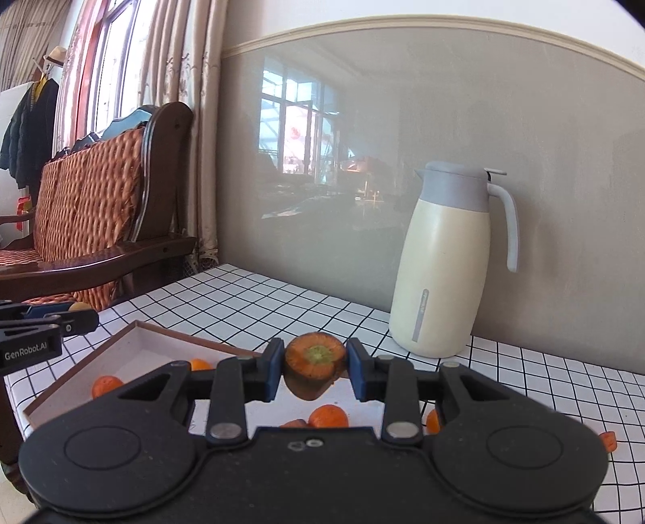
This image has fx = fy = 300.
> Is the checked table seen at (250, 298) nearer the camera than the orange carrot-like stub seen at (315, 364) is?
no
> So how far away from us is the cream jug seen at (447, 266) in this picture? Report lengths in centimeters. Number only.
36.3
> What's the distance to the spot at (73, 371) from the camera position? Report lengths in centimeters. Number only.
24.0
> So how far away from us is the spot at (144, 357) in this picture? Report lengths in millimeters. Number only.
347
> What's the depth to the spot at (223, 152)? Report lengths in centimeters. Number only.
68.9
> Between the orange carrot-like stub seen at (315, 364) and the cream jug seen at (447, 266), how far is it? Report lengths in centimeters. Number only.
29.7
